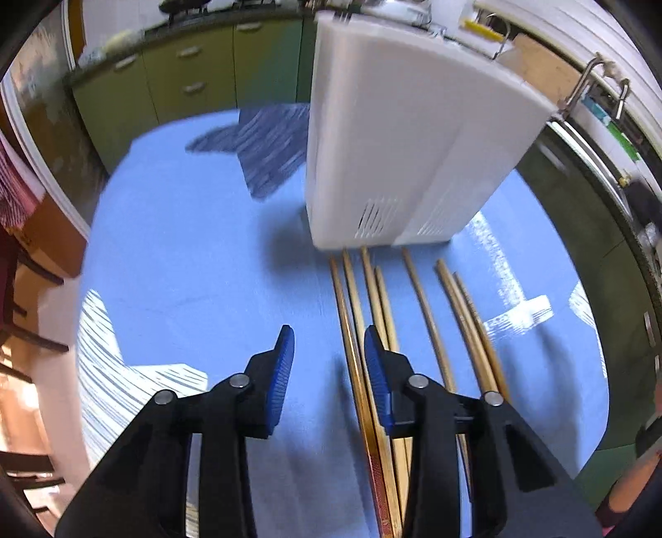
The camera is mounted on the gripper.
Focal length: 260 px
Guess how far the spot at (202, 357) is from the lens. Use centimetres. 14.9
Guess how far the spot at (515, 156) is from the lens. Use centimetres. 11.9
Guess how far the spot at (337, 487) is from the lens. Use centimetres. 11.9
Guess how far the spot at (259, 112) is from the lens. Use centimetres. 29.0
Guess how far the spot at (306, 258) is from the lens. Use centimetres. 19.4
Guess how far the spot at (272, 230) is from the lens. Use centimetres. 20.3
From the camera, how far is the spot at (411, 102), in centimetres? 8.7
